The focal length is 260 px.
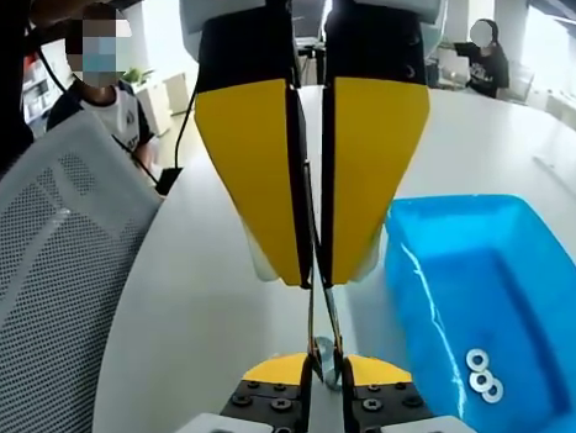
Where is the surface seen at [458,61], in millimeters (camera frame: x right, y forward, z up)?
(2031, 2369, 2070)

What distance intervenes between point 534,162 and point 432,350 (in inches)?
16.33

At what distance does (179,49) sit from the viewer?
3.381 metres

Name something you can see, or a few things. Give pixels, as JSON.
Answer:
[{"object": "tweezers", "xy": [333, 309]}]

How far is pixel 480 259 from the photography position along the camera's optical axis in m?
0.159

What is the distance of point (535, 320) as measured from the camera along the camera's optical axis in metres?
0.106

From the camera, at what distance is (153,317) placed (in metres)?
0.168

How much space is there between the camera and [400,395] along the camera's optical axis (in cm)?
6.2

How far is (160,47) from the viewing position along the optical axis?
3.264 m

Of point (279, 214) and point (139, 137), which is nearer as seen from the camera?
point (279, 214)

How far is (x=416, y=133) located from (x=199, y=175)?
31.6 cm

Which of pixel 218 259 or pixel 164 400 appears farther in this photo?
pixel 218 259

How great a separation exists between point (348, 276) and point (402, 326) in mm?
105

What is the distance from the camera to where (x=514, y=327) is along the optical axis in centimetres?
11.1

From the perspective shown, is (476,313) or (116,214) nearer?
(476,313)

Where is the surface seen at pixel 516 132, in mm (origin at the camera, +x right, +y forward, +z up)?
(474, 380, 199)

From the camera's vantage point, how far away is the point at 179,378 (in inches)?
5.13

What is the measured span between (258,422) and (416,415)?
0.148ft
